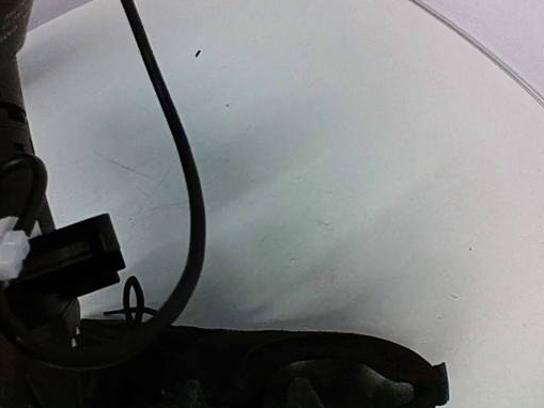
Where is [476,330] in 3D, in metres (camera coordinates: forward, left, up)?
(0.265, -0.172, -0.105)

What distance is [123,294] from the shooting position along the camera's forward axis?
26.5 centimetres

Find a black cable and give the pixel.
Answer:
(193, 186)

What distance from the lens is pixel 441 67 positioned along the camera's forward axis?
42.3 centimetres

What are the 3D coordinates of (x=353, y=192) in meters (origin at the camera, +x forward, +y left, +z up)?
(0.322, -0.072, 0.010)

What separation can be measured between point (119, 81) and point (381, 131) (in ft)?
0.957

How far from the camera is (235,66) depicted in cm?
39.5

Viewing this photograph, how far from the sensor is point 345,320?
26.7 centimetres

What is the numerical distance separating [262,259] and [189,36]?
30.1 cm

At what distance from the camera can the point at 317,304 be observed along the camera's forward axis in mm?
272

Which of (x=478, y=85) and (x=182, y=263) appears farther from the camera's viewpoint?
(x=478, y=85)

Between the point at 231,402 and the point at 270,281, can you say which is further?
the point at 270,281

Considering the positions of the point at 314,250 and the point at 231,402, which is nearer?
the point at 231,402

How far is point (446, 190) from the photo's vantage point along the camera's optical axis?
330mm

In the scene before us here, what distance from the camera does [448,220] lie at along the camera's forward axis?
314mm

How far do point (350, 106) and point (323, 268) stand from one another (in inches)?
7.15

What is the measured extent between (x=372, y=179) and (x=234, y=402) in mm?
233

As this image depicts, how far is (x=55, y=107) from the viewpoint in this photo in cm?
35.8
